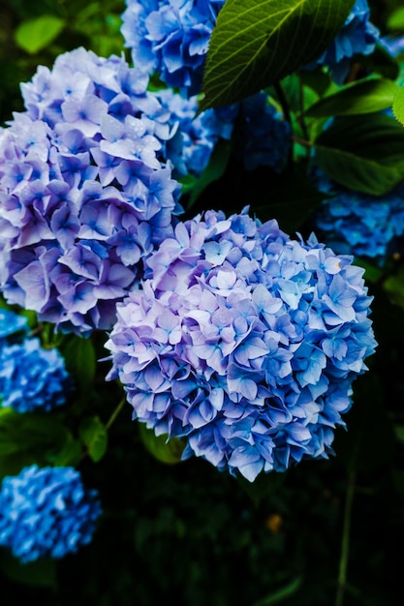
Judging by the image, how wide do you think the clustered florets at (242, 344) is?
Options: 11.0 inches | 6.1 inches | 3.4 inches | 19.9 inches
6.1 inches
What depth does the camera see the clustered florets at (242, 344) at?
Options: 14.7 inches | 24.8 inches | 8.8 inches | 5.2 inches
24.8 inches
